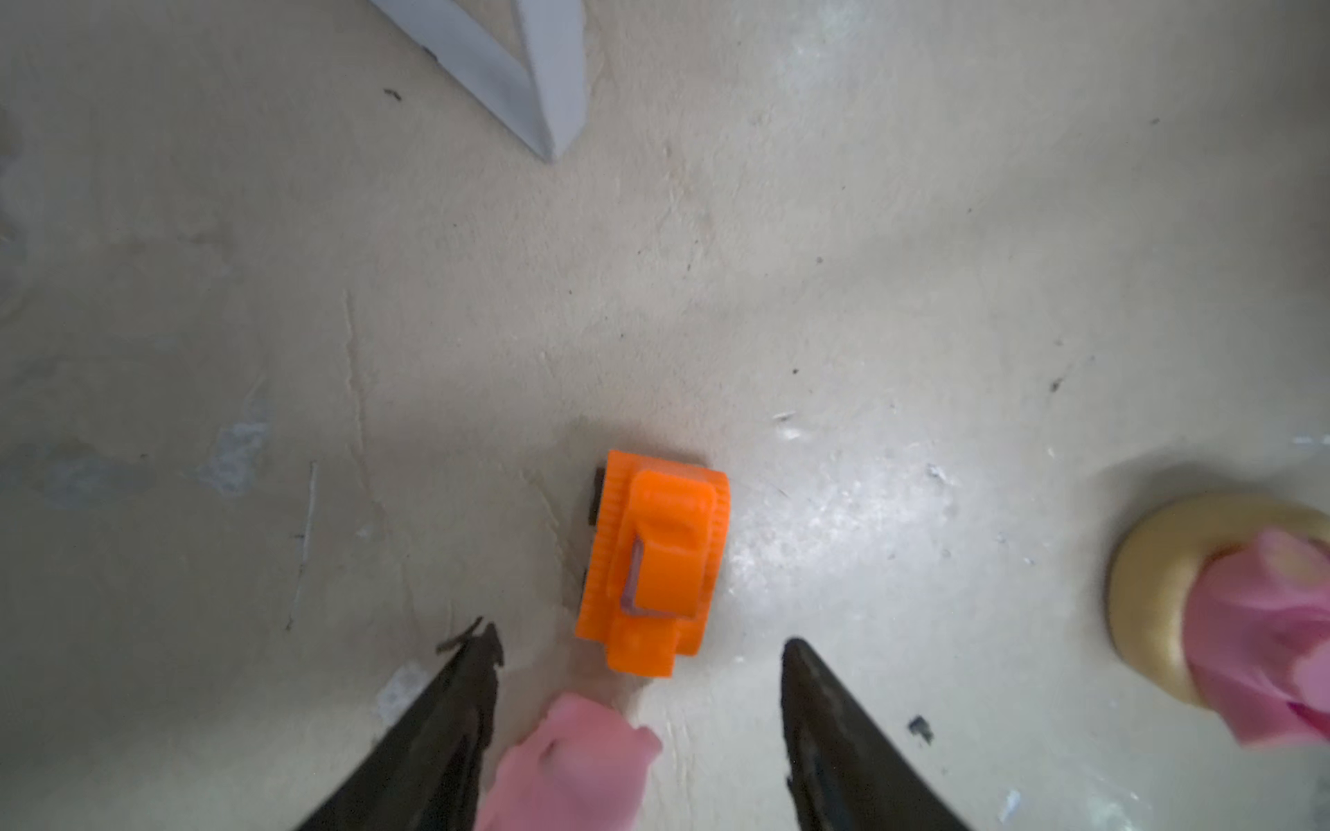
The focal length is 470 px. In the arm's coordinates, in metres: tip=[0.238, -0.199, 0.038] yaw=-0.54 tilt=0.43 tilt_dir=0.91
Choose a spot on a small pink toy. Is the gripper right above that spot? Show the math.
Small pink toy: at (568, 763)
Spot straight below the gripper: (633, 660)
Offset right in the image ≈ -0.014 m
Offset up in the image ≈ -0.021 m
Image right, in the arm's axes = (cos(yaw), sin(yaw)) = (cos(-0.54), sin(-0.54)) = (0.858, -0.514)
Image up, in the arm's axes = (-sin(yaw), cos(yaw)) = (0.514, 0.858)
Move = offset right × image right + offset up × image up = -0.014 × (0.858, -0.514) + (-0.021) × (0.514, 0.858) = (-0.023, -0.011) m
Target = tip + move = (0.238, -0.199) + (-0.023, -0.011) = (0.215, -0.210) m
Distance to move = √((-0.023)² + (-0.011)²) = 0.025 m
Lined up (within 0.02 m)? 0.025 ≥ 0.02, so no
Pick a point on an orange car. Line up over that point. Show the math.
Orange car: at (655, 561)
Spot straight below the gripper: (633, 660)
Offset right in the image ≈ 0.003 m
Offset up in the image ≈ 0.023 m
Image right, in the arm's axes = (cos(yaw), sin(yaw)) = (cos(-0.54), sin(-0.54)) = (0.858, -0.514)
Image up, in the arm's axes = (-sin(yaw), cos(yaw)) = (0.514, 0.858)
Move = offset right × image right + offset up × image up = 0.003 × (0.858, -0.514) + 0.023 × (0.514, 0.858) = (0.014, 0.018) m
Target = tip + move = (0.238, -0.199) + (0.014, 0.018) = (0.252, -0.181) m
Distance to move = √(0.014² + 0.018²) = 0.023 m
Lined up before moving (within 0.02 m)? 0.023 ≥ 0.02, so no
